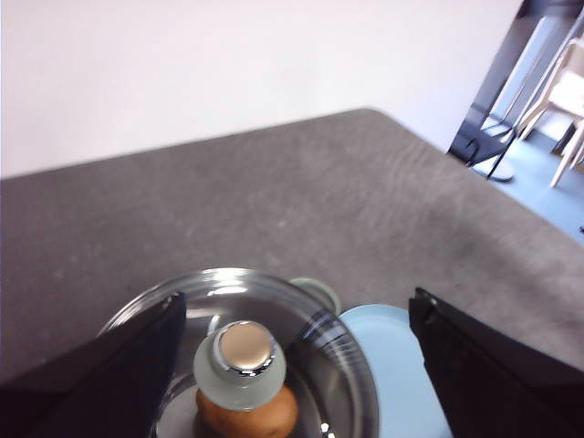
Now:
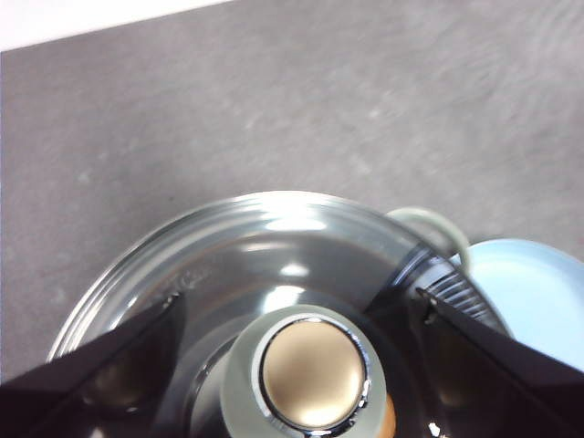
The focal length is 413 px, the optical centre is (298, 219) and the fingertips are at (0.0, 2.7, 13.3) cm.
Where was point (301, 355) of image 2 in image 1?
[239, 339]
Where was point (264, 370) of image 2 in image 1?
[220, 345]
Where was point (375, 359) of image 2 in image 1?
[279, 349]
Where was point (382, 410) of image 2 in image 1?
[281, 374]
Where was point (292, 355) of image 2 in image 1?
[234, 339]
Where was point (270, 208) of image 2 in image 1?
[212, 279]
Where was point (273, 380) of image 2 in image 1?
[225, 349]
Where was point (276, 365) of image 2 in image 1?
[226, 343]
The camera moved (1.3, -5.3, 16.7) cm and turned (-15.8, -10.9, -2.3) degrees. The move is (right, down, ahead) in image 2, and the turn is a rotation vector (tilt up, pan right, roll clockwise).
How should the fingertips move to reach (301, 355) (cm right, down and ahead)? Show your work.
Same point in image 1: (239, 339)
Lens distortion: small
Without the rotation = (239, 339) rotated by (15.8, 10.9, 2.3) degrees = (317, 220)
Parallax in y = 220 - 355 = -135 px
Pixels from centre = 220 - 219 = 1 px
Depth = (focal length * move down - pixels from centre * move ahead) / parallax = (413 * (-5.3) - 1 * 16.7) / (-135) = (-2188.9 - 16.7) / (-135) = -2205.6 / (-135) = 16.3 cm
Right of the camera = (x - centre x) * depth / focal length = (301 - 298) * 16.3 / 413 = 0.1 cm
Down from the camera = (y - centre y) * depth / focal length = (355 - 219) * 16.3 / 413 = 5.4 cm
From the fingertips = (right, down, depth) - fingertips = (0.1, 5.4, 16.3) - (0.0, 2.7, 13.3) = (0.1, 2.7, 3.0) cm
If I closed now, would that point be between the fingertips? no
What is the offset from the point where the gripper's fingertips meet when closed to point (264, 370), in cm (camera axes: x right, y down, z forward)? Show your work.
Same point in image 1: (220, 345)
Lens distortion: small
Without the rotation = (220, 345) rotated by (15.8, 10.9, 2.3) degrees = (299, 225)
Parallax in y = 225 - 370 = -145 px
Pixels from centre = 225 - 219 = 6 px
Depth = (focal length * move down - pixels from centre * move ahead) / parallax = (413 * (-5.3) - 6 * 16.7) / (-145) = (-2188.9 - 100.2) / (-145) = -2289.1 / (-145) = 15.8 cm
Right of the camera = (x - centre x) * depth / focal length = (264 - 298) * 15.8 / 413 = -1.3 cm
Down from the camera = (y - centre y) * depth / focal length = (370 - 219) * 15.8 / 413 = 5.8 cm
From the fingertips = (right, down, depth) - fingertips = (-1.3, 5.8, 15.8) - (0.0, 2.7, 13.3) = (-1.3, 3.1, 2.5) cm
If I closed now, would that point be between the fingertips? no
